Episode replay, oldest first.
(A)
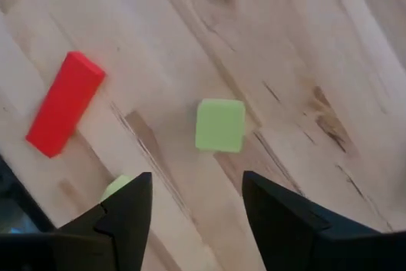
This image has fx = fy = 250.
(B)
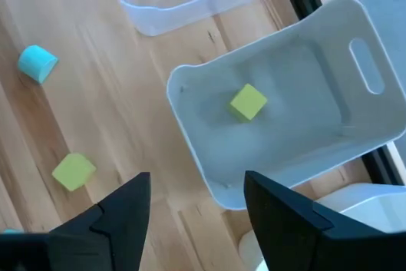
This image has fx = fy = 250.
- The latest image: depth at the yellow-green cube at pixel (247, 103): 273 millimetres.
